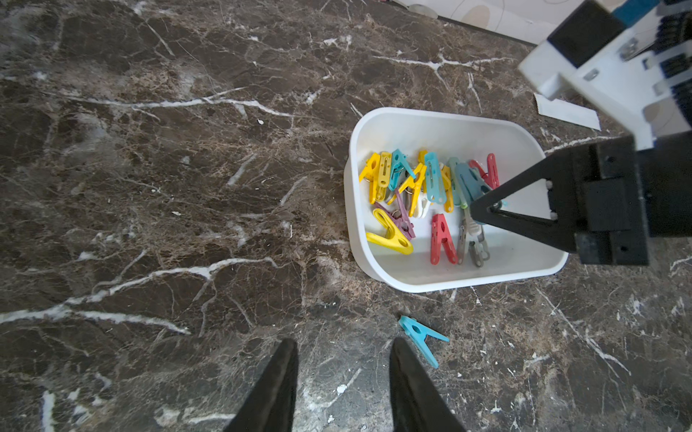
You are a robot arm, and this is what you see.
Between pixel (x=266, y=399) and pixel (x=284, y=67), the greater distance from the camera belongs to pixel (x=284, y=67).
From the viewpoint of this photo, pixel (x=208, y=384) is 20 centimetres away.
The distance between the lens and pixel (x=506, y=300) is 30 centimetres.
